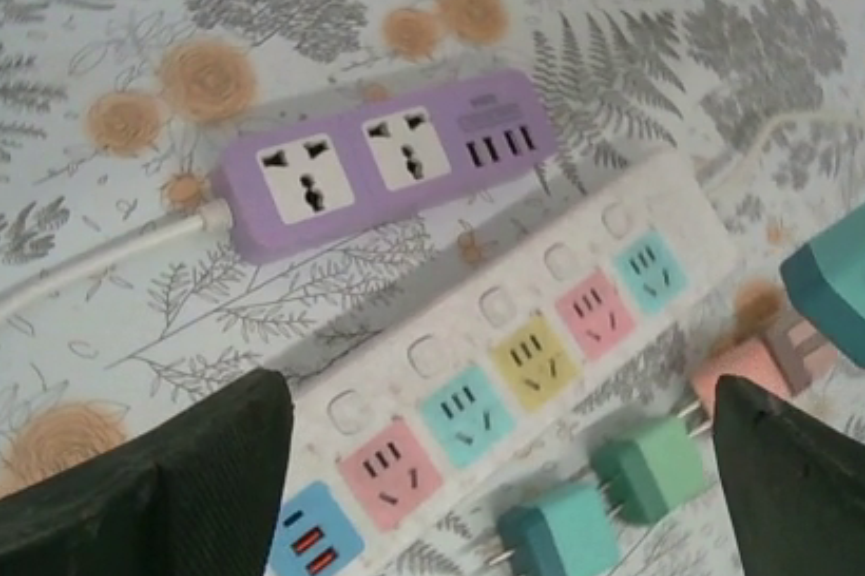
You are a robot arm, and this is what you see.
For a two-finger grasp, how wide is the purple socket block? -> Around 53 mm.
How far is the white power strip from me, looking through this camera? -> Around 348 mm.
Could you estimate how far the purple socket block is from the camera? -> Around 397 mm.
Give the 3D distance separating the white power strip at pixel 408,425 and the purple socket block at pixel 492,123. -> Around 149 mm.
